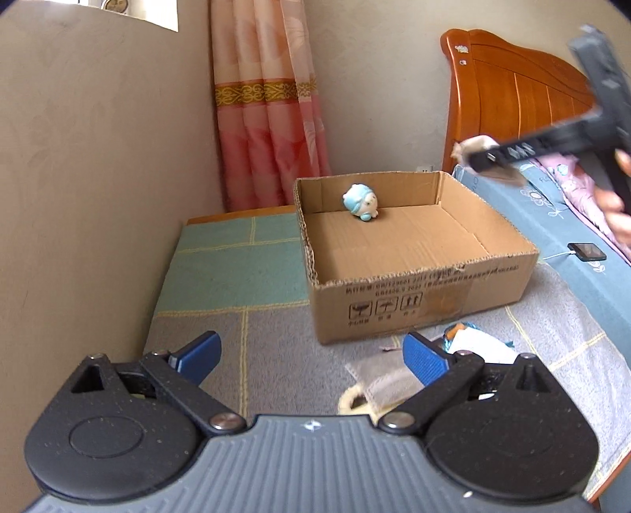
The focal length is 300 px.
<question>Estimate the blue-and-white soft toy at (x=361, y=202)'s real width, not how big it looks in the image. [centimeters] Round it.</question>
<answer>6 centimeters.</answer>
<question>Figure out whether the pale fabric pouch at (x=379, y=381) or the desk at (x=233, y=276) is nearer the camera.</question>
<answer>The pale fabric pouch.</answer>
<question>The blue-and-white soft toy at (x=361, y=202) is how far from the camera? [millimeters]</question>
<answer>406 millimeters.</answer>
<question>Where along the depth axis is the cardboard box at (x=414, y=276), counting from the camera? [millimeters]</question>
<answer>231 millimeters.</answer>
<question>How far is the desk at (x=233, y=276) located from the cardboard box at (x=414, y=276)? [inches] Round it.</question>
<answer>9 inches.</answer>
